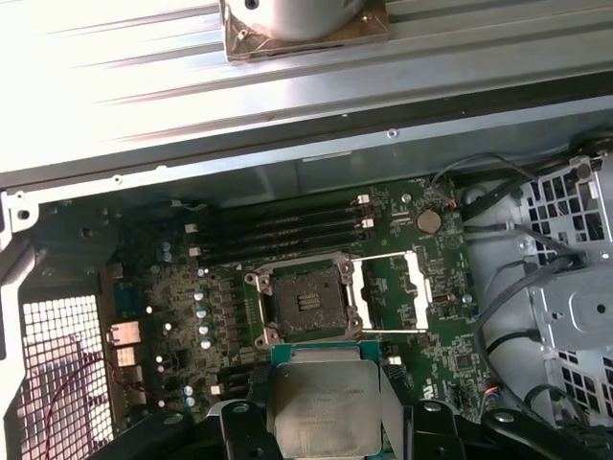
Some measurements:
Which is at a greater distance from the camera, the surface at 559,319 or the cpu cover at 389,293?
The cpu cover at 389,293

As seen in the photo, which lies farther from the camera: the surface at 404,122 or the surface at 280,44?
The surface at 280,44

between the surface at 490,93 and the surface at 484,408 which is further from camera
The surface at 484,408

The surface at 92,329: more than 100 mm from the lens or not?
Yep

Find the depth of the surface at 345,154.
Roughly 234 mm

